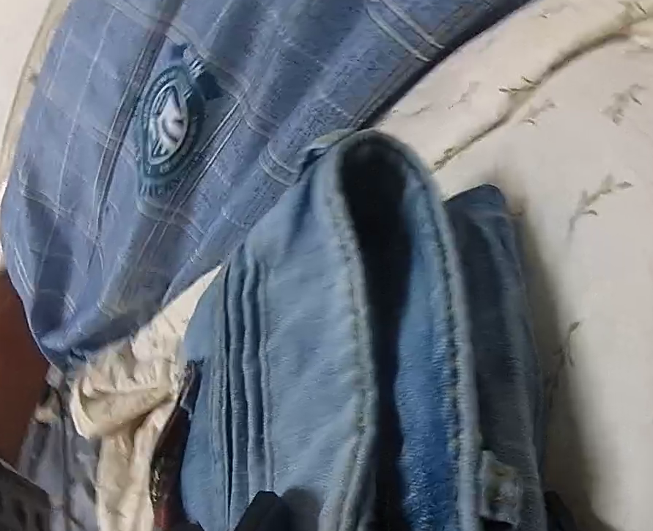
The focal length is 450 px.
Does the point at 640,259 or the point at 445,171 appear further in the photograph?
the point at 445,171

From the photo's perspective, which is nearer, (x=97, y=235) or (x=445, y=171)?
(x=445, y=171)

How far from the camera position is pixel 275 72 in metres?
0.379

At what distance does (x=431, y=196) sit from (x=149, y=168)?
40.0cm

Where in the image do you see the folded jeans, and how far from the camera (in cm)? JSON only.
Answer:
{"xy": [393, 374], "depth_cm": 10.4}

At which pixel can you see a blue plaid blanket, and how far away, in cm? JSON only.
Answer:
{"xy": [245, 42], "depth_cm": 38.6}

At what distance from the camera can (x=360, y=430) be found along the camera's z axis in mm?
94

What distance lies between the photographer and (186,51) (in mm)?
410

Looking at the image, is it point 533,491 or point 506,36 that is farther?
point 506,36

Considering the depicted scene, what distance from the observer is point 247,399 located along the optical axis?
0.434 feet

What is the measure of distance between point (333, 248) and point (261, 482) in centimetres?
6.9

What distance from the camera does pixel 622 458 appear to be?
0.265 ft

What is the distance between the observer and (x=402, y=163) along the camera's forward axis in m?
0.138

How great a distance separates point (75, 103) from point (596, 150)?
0.571 m

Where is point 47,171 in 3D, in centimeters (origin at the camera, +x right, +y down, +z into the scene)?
(-40.3, -15.9, 55.5)

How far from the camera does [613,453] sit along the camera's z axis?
0.084 meters

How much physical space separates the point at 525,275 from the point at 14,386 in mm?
1183

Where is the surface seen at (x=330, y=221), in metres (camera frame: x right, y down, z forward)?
(0.001, -0.012, 0.128)

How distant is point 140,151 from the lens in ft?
1.600
